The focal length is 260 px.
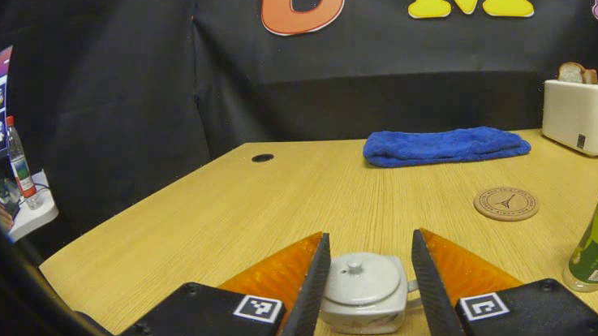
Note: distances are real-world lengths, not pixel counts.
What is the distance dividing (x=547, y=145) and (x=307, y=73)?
1.989 feet

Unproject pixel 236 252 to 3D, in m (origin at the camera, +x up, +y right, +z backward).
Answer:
(-0.106, -0.073, -0.269)

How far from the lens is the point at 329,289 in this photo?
129mm

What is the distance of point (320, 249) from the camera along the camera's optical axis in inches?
5.38

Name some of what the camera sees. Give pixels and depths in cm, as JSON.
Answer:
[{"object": "flat coaster", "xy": [507, 204], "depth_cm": 23.1}, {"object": "blue towel", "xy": [445, 145], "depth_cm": 42.8}, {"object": "teapot", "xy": [363, 291], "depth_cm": 12.1}]

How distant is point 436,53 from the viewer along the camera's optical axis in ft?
1.531

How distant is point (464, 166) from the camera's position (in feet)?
1.216

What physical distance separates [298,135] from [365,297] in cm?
62.8

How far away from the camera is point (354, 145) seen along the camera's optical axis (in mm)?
597

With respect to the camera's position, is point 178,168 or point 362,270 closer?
point 362,270

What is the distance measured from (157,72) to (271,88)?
1.282 feet

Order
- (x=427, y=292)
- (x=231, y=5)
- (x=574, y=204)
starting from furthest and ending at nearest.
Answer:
(x=231, y=5)
(x=574, y=204)
(x=427, y=292)

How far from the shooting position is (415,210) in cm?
29.1

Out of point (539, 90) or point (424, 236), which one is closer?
point (424, 236)

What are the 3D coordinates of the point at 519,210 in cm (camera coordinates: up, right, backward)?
(-6.8, 23.9, -21.1)

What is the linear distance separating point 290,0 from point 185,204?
2.105ft

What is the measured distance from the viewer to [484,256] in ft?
0.583

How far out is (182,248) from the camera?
0.280 metres
